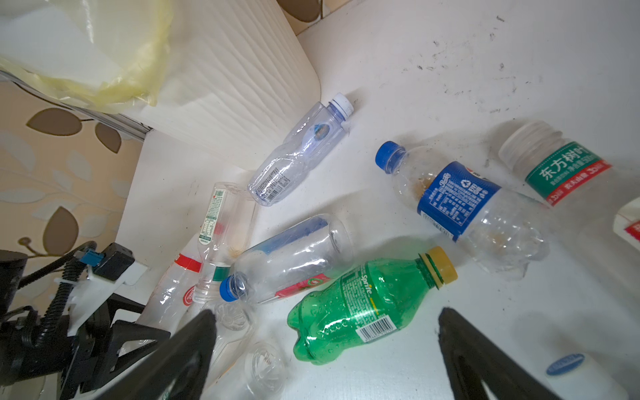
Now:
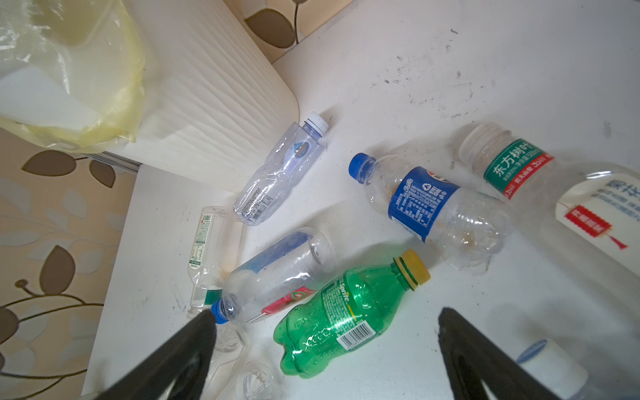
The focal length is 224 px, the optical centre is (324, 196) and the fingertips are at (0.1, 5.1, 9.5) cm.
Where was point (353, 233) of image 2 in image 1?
[372, 224]
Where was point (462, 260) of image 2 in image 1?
[495, 263]
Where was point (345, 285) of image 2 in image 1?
[368, 277]
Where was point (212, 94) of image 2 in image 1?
[237, 62]
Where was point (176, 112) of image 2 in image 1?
[199, 78]
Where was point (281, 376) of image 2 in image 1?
[288, 359]
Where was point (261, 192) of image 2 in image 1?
[278, 172]
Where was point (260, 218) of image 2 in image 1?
[274, 199]
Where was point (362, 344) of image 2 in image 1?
[380, 337]
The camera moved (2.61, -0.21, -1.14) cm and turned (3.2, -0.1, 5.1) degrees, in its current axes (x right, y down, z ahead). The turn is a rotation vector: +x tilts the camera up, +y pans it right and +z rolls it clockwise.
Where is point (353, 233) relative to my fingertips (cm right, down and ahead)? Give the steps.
Match in image 1: (372, 224)
Lens distortion: small
With the camera's turn undone = (372, 224) rotated by (-3.2, 0.1, -5.1) degrees = (376, 232)
Parallax in x = 376 - 353 = 23 px
Pixels from centre = 376 - 324 = 52 px
Depth = (focal length · move right - pixels from centre · move ahead) / parallax = (224 · 2.61 - 52 · (-1.14)) / 23 = (584.64 - (-59.28)) / 23 = 643.92 / 23 = 28.0 cm
Right of the camera ≈ 3.5 cm
Down from the camera ≈ 4.4 cm
From the fingertips = (right, down, depth) - fingertips = (3.5, 4.4, 28.0) - (0.1, 5.1, 9.5) = (3.4, -0.7, 18.5) cm
Between the fingers? no
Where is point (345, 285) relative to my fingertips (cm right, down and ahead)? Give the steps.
Match in image 1: (368, 277)
Lens distortion: small
With the camera's turn undone = (368, 277) rotated by (-3.2, 0.1, -5.1) degrees = (377, 287)
Parallax in x = 377 - 345 = 32 px
Pixels from centre = 377 - 324 = 53 px
Depth = (focal length · move right - pixels from centre · move ahead) / parallax = (224 · 2.61 - 53 · (-1.14)) / 32 = (584.64 - (-60.42)) / 32 = 645.06 / 32 = 20.2 cm
Right of the camera ≈ 1.9 cm
Down from the camera ≈ 7.5 cm
From the fingertips = (right, down, depth) - fingertips = (1.9, 7.5, 20.2) - (0.1, 5.1, 9.5) = (1.8, 2.4, 10.7) cm
Between the fingers? no
